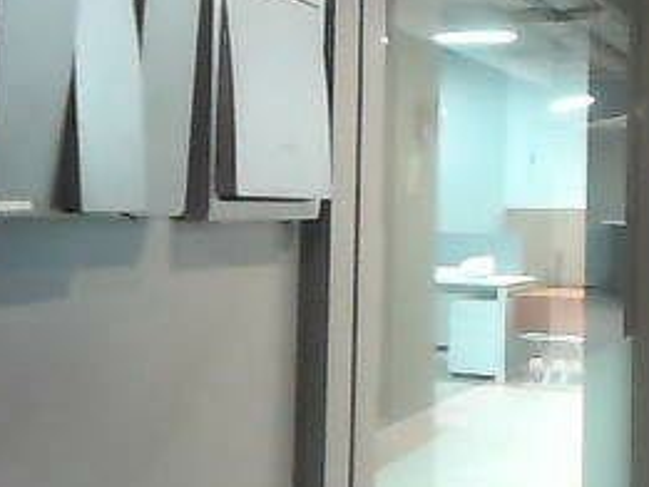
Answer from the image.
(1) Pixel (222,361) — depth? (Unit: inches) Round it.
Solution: Close to 15 in.
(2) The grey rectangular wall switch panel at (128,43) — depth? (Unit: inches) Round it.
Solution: Close to 12 in.
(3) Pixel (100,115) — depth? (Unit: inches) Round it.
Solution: Close to 12 in.
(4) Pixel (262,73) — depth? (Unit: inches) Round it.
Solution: Close to 15 in.
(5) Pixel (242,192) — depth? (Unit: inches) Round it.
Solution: Close to 14 in.
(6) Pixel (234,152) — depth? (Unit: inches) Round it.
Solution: Close to 14 in.
